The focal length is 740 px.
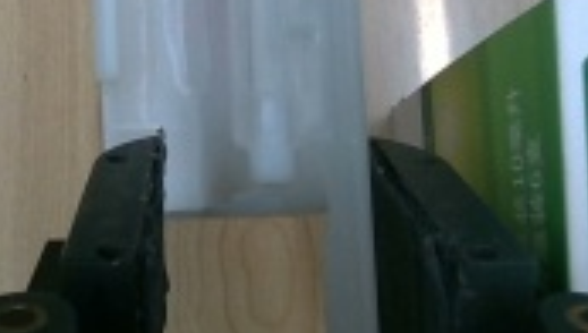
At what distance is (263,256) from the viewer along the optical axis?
0.568 feet

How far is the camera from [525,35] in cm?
7.5

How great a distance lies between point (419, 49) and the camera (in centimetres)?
17.7

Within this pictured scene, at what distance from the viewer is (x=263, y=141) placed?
0.251 ft

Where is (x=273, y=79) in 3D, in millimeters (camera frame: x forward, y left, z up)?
(77, 2, 9)

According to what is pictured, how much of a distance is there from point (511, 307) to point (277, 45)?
0.113 ft

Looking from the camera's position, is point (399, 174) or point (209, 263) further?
point (209, 263)

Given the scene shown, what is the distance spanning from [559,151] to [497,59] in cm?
1.2

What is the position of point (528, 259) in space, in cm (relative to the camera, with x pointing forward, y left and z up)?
(7.4, -2.2, -0.9)

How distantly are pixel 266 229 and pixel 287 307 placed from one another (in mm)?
19

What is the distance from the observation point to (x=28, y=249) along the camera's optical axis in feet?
0.56

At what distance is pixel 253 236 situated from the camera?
0.17 metres

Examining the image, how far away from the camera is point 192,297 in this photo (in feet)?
0.56

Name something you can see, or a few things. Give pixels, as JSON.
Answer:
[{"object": "latch", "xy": [107, 22]}]

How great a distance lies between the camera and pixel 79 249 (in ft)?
0.25

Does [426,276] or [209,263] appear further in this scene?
[209,263]

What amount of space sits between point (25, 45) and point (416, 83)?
0.310 feet

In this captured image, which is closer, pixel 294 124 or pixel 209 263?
pixel 294 124
